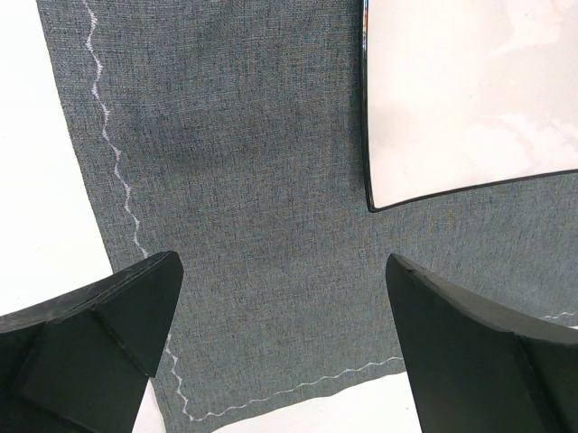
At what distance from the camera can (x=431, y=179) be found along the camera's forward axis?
0.237m

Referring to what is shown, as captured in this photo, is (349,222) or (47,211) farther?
(349,222)

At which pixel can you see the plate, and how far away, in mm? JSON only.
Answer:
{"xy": [470, 90], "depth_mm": 223}

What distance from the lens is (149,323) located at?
12.0 centimetres

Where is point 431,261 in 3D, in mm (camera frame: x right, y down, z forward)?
(114, 34, 290)

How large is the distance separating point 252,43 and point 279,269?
14.4cm

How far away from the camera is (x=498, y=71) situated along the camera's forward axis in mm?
223

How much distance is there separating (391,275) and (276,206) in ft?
0.341

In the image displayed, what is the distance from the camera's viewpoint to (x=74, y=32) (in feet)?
0.533

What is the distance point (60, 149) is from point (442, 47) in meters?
0.222

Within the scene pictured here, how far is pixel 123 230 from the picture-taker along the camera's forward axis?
0.209 meters

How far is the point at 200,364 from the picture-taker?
0.269 m

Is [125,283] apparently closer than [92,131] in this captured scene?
Yes

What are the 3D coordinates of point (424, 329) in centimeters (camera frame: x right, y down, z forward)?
(4.0, 3.3, 10.7)

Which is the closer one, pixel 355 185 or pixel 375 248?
pixel 355 185

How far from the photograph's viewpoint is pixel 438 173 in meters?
0.238

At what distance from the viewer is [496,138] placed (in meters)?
0.241

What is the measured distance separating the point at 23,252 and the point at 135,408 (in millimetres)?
143
